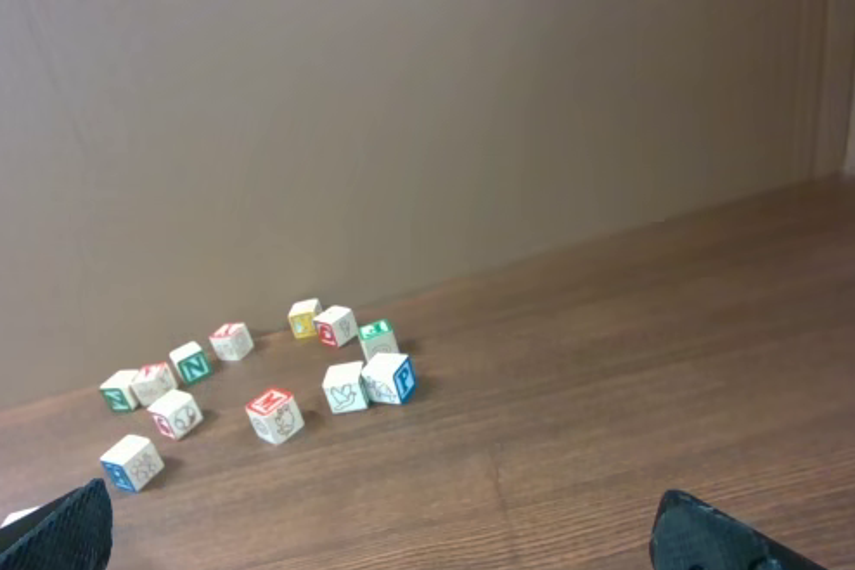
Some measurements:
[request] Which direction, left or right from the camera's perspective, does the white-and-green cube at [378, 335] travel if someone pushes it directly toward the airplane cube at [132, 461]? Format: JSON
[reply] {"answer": "left"}
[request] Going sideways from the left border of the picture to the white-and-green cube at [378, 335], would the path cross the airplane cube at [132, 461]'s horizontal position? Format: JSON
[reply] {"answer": "yes"}
